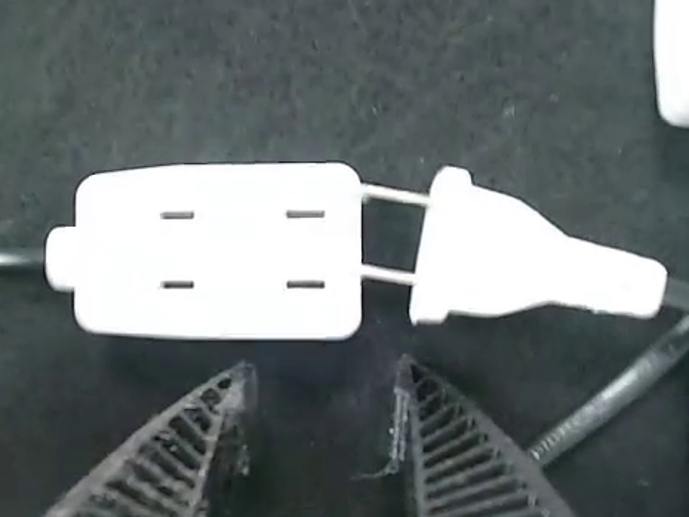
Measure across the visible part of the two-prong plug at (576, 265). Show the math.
Real size ≈ 4.2 cm
Opposite edges: (420, 243), (666, 278)
Size in the image = √((666 - 420)² + (278 - 243)²) = 248 px
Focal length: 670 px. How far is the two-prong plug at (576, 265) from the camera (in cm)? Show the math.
Depth = focal length · real size / size in the image = 670 · 4.2 / 248 = 11.3 cm
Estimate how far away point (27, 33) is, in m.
0.144
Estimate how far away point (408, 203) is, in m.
0.134
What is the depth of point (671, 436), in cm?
12.7
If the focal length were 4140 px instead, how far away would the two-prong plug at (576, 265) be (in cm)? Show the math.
Depth = focal length · real size / size in the image = 4140 · 4.2 / 248 = 70.1 cm
